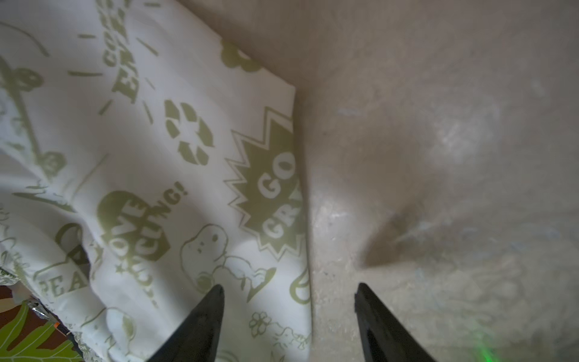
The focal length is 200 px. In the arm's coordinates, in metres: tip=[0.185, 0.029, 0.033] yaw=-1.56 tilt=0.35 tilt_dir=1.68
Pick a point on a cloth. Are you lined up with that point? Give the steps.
Cloth: pixel (151, 192)
Spot straight below the gripper: (296, 276)
Offset right in the picture ≈ -0.065 m
Offset up in the picture ≈ 0.042 m
Picture right, in the arm's axes = (cos(yaw), sin(yaw)) = (cos(-1.56), sin(-1.56)) = (0.011, -1.000)
Picture up, in the arm's axes = (-sin(yaw), cos(yaw)) = (1.000, 0.011)
Move = offset right × picture right + offset up × picture up = -0.065 × (0.011, -1.000) + 0.042 × (1.000, 0.011) = (0.041, 0.065) m
Target = tip + move = (0.185, 0.029) + (0.041, 0.065) = (0.226, 0.094) m
Length of the move = √(0.041² + 0.065²) = 0.077 m
Lined up (within 0.02 m)? 0.077 ≥ 0.02, so no
